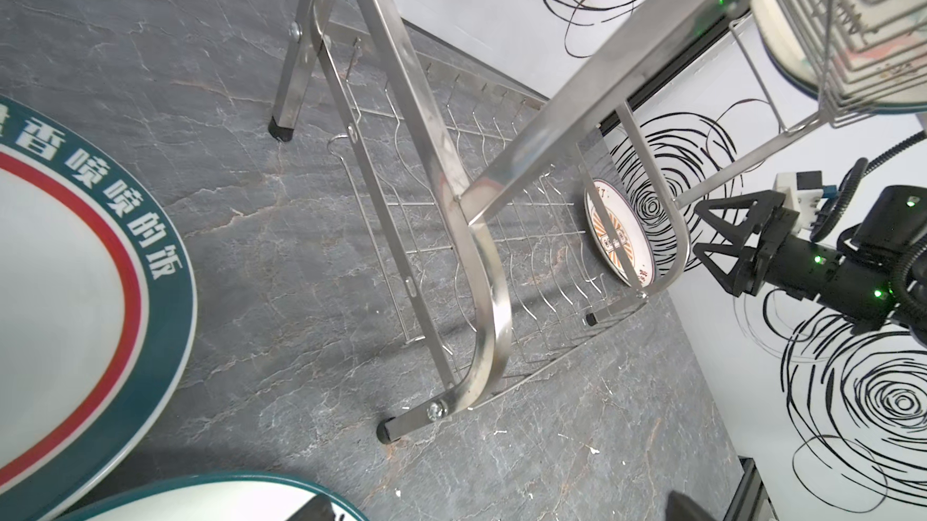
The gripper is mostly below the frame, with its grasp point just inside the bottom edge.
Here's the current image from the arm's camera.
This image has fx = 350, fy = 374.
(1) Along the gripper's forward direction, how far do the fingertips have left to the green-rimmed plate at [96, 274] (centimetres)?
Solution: Approximately 10.1 centimetres.
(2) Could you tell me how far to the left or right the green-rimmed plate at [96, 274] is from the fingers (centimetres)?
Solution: Probably 19.5 centimetres left.
